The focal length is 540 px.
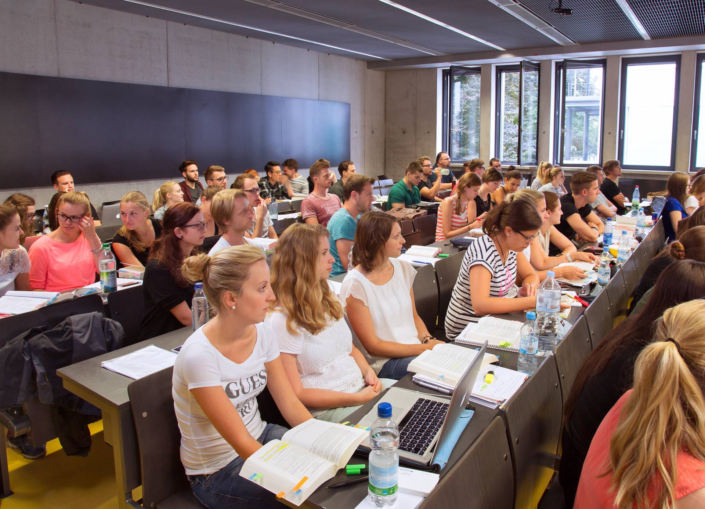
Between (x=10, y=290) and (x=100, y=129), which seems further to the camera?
(x=100, y=129)

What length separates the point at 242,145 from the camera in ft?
32.7

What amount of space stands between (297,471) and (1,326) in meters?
1.83

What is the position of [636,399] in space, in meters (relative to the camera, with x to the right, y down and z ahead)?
(0.66, 0.34, 1.25)

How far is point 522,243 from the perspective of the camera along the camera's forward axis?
3129 mm

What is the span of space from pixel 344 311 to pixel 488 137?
35.8 feet

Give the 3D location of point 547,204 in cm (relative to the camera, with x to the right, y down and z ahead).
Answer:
(163, -42, 453)

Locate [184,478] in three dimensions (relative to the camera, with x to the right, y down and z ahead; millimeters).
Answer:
(-632, 842, 2029)

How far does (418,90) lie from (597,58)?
13.4 feet

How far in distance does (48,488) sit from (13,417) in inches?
19.7

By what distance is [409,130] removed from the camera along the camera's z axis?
539 inches

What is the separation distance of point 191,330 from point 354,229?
178 cm

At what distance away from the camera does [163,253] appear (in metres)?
2.88

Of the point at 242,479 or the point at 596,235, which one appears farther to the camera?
the point at 596,235

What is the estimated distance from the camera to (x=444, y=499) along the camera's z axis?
4.47ft

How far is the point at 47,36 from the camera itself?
7.05 metres

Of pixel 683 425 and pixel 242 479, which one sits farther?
pixel 242 479

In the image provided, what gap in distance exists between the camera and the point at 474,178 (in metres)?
6.07

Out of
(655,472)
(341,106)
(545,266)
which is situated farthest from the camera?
(341,106)

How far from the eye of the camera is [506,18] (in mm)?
8258

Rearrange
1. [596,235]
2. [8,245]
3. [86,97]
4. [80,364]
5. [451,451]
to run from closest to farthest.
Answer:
[451,451] → [80,364] → [8,245] → [596,235] → [86,97]

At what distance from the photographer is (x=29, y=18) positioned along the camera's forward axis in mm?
6828

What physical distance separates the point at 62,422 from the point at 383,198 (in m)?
6.85
